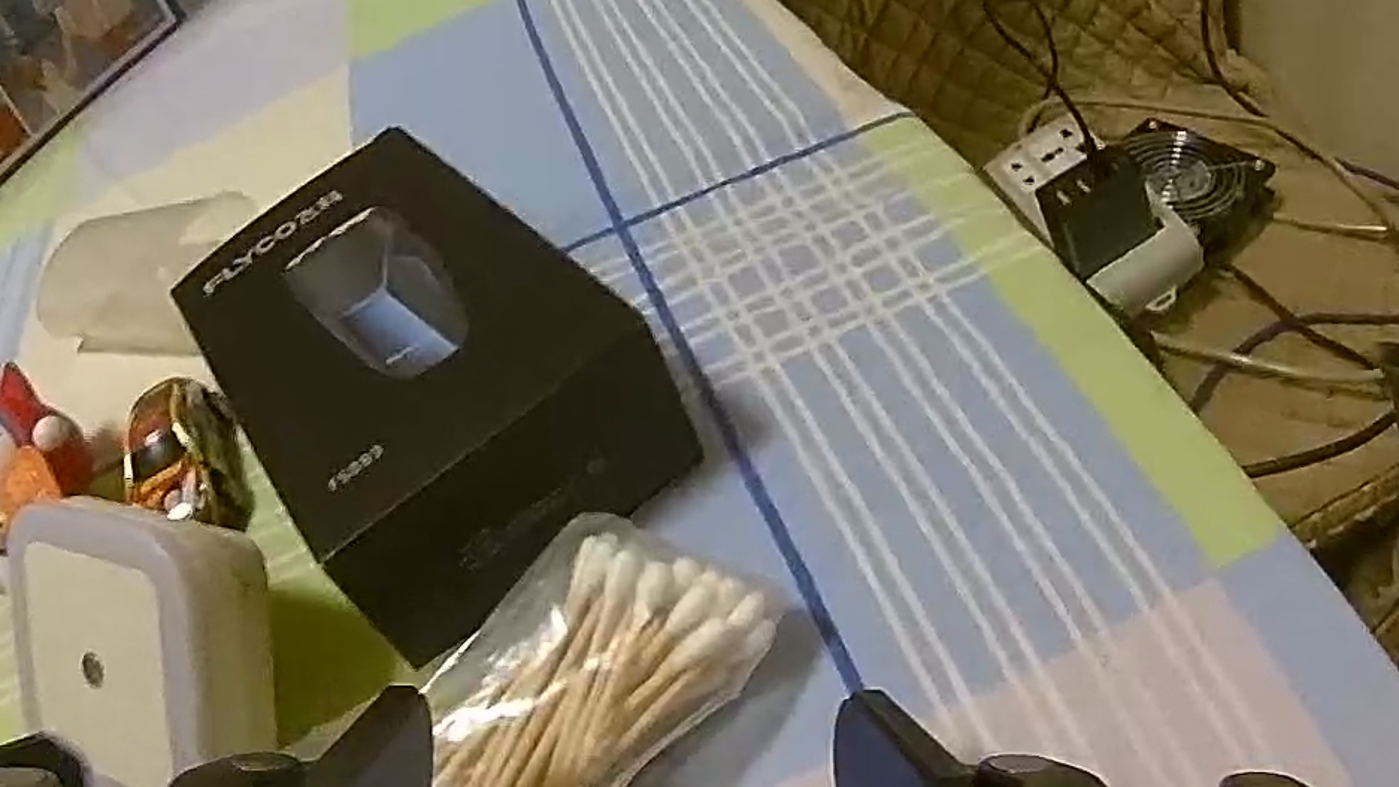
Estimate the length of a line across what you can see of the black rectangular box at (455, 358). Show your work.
Real size ≈ 7.9 cm
Opposite edges: (276, 491), (581, 266)
Size in the image = √((581 − 276)² + (491 − 266)²) = 379 px
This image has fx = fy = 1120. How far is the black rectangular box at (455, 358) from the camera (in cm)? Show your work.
Depth = focal length × real size ÷ size in the image = 1120 × 7.9 ÷ 379 = 23.3 cm
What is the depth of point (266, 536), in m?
0.28
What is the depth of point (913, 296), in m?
0.26
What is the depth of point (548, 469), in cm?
22.2
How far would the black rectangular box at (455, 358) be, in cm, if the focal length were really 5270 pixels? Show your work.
Depth = focal length × real size ÷ size in the image = 5270 × 7.9 ÷ 379 = 109.8 cm
